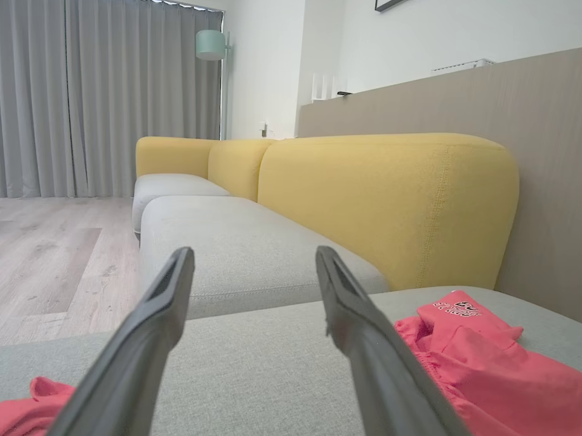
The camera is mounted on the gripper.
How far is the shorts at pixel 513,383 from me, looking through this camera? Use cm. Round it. ~26 centimeters.
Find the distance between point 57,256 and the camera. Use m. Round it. ~1.45 meters.
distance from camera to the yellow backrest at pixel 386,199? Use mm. ~856 millimeters.
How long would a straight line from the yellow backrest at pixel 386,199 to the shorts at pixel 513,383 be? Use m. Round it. ~0.62 meters.
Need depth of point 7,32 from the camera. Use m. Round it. ~2.48 meters.
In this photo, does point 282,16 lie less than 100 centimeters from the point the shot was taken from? No.
